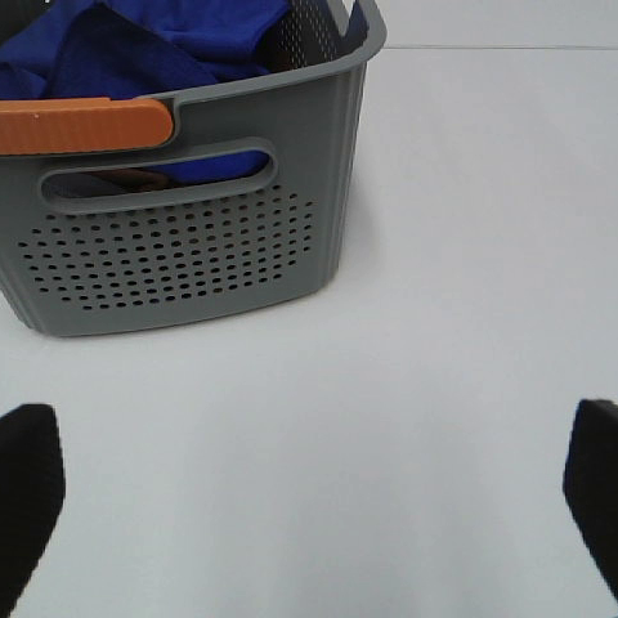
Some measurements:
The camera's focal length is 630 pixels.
how far sideways is the grey perforated basket at 178,246 from the tool tip
(in cm) -> 7.8 left
How far am I from the orange handle at 36,125, measured at the fingertips? (in cm) Just the number. -> 23.4
How far is the royal-blue towel at 152,44 from me, looking through this camera? (in cm) Just the number. -> 44.4
If we only count the gripper's forward direction, how far is the grey perforated basket at 178,246 from the fingertips? (in cm) Just the number. -> 25.9
